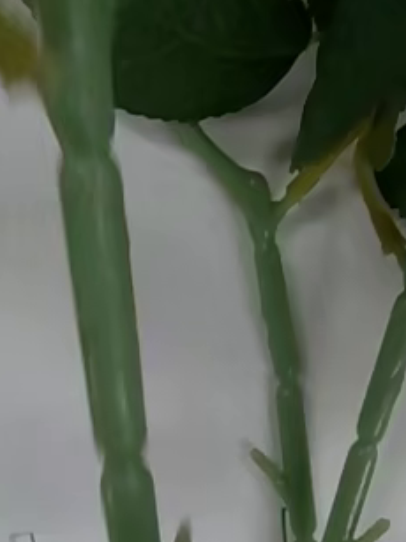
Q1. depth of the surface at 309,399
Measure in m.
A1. 0.15

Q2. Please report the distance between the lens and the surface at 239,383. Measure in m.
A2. 0.15

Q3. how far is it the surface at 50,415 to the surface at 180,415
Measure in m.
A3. 0.03

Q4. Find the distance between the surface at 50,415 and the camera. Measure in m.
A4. 0.14

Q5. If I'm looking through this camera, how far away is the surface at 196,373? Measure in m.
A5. 0.15

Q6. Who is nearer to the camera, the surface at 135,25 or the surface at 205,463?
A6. surface at 135,25

